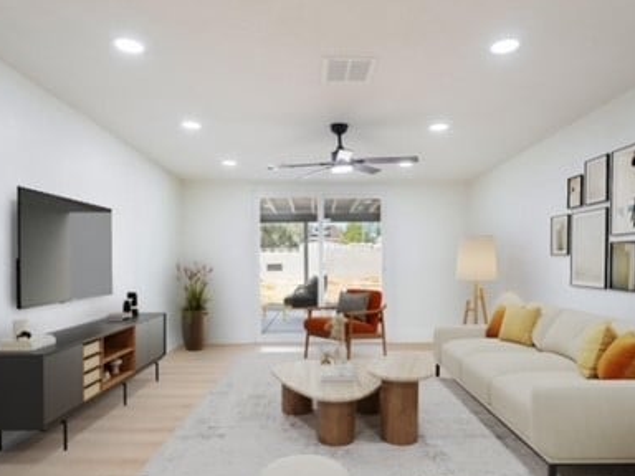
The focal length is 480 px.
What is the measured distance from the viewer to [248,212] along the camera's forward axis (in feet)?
24.5

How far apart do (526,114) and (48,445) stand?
14.9 feet

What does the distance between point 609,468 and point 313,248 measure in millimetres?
5235

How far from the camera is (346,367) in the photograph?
354cm

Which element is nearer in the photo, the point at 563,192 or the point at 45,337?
the point at 45,337

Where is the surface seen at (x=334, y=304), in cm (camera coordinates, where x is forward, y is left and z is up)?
(736, -27, -105)

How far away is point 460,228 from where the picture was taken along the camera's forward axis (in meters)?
7.55

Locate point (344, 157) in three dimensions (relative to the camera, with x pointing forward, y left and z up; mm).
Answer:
(4287, -243, 698)

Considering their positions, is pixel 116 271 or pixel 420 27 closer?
pixel 420 27

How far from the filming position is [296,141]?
5080 mm

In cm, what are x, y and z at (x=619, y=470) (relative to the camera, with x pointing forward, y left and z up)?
(273, -178, -138)

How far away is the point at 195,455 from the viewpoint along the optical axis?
302 cm

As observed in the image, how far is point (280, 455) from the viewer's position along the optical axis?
3.01 meters

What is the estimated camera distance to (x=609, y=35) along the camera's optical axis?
2.78 m

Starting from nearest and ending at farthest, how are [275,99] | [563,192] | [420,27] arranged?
[420,27]
[275,99]
[563,192]

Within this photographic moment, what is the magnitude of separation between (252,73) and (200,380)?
3.21 m

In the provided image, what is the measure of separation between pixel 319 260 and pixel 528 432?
5.00 metres

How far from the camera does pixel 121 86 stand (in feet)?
11.8

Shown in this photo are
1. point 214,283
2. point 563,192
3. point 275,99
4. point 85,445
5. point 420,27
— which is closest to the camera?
point 420,27

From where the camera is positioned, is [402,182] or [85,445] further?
[402,182]

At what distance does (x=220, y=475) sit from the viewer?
8.95ft

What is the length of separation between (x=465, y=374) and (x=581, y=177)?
2074 millimetres

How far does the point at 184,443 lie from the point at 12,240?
1.83m
